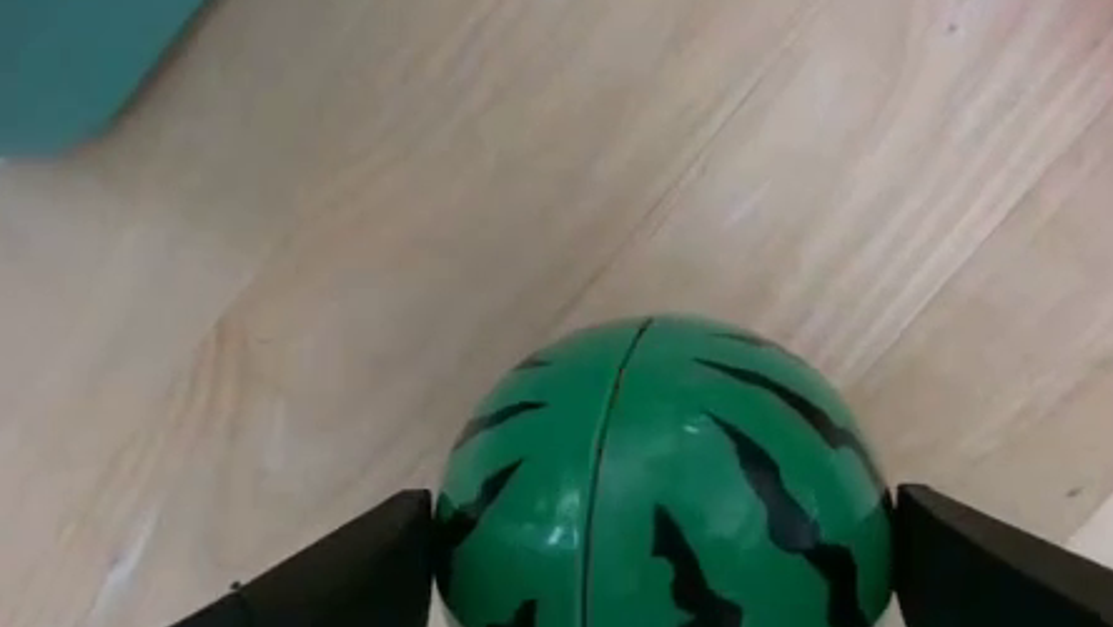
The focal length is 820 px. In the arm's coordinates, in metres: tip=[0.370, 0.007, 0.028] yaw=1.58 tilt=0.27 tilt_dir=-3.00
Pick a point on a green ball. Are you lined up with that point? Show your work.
Green ball: pixel (665, 517)
Where the gripper would land: (659, 522)
Offset right in the picture ≈ 0.000 m
Offset up in the picture ≈ 0.006 m
Picture right, in the arm's axes = (cos(yaw), sin(yaw)) = (cos(1.58), sin(1.58)) = (-0.009, 1.000)
Picture up, in the arm's axes = (-sin(yaw), cos(yaw)) = (-1.000, -0.009)
Move = offset right × picture right + offset up × picture up = 0.000 × (-0.009, 1.000) + 0.006 × (-1.000, -0.009) = (-0.006, 0.000) m
Target = tip + move = (0.370, 0.007) + (-0.006, 0.000) = (0.364, 0.007) m
Length of the move = √((-0.006)² + 0.000²) = 0.006 m
Lined up (within 0.02 m)? 0.006 < 0.02, so yes
